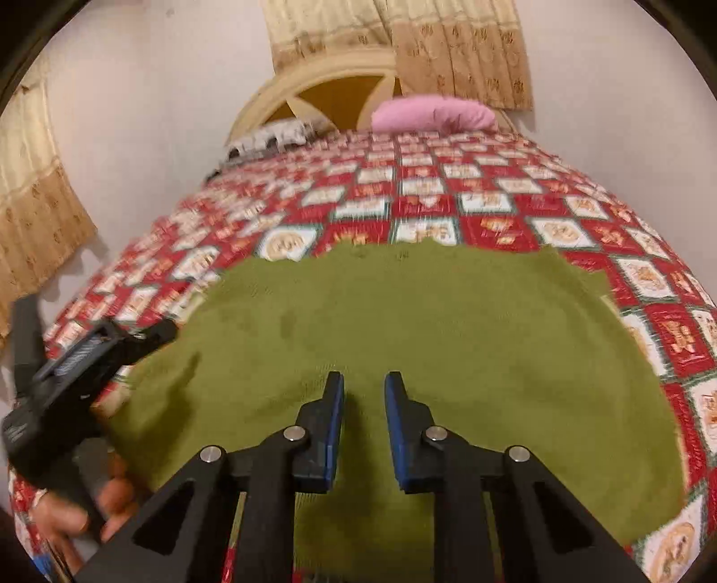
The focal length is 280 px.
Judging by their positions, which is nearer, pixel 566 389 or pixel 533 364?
pixel 566 389

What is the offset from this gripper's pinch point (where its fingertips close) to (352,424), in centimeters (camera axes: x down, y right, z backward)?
(2.2, -0.6, -0.4)

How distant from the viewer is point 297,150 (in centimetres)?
112.9

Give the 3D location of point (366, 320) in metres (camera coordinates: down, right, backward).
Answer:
(0.008, 0.004, -0.201)

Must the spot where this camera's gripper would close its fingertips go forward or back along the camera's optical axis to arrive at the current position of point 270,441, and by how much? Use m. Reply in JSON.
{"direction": "back", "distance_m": 0.058}

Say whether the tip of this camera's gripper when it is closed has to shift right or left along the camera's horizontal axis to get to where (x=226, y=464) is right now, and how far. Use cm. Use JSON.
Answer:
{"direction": "left", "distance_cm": 3.9}

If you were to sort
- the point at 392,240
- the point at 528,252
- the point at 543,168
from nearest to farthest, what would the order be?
1. the point at 528,252
2. the point at 392,240
3. the point at 543,168

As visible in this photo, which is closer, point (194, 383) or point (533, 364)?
point (533, 364)

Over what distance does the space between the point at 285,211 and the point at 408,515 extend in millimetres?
496

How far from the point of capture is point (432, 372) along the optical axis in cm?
15.7

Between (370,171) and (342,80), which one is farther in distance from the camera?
(342,80)

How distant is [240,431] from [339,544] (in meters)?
0.09

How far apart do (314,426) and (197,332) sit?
0.632 feet

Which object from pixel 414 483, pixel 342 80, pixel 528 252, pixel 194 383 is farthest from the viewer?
pixel 342 80

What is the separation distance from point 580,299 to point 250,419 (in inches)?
10.57

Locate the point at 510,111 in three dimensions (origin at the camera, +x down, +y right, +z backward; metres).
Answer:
(-1.190, 0.890, -1.161)

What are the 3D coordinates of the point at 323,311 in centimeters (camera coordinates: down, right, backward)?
(0.0, -3.0, -21.6)

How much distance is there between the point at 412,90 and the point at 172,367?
164.2cm

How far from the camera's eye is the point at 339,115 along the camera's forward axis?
4.351 ft

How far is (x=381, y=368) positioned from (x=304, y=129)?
140.9cm

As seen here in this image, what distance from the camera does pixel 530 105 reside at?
104.7cm

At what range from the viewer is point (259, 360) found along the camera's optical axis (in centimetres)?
18.0

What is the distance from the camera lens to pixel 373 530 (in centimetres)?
8.6

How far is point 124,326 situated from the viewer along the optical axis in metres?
0.32

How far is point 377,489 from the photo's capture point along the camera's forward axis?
0.10 meters

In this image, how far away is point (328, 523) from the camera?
9.0 cm

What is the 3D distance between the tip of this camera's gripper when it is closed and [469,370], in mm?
68
